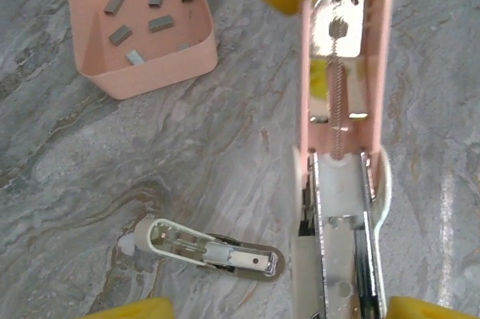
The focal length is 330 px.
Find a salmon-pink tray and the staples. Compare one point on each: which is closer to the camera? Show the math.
Salmon-pink tray: at (152, 69), depth ≈ 30.2 cm
Staples: at (121, 33), depth ≈ 36.0 cm
Depths: 30.2 < 36.0
Closer to the camera: salmon-pink tray
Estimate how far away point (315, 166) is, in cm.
9.9
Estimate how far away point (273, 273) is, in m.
0.256
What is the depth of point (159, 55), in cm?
34.9
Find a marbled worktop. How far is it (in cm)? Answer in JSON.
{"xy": [127, 175], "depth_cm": 30.4}
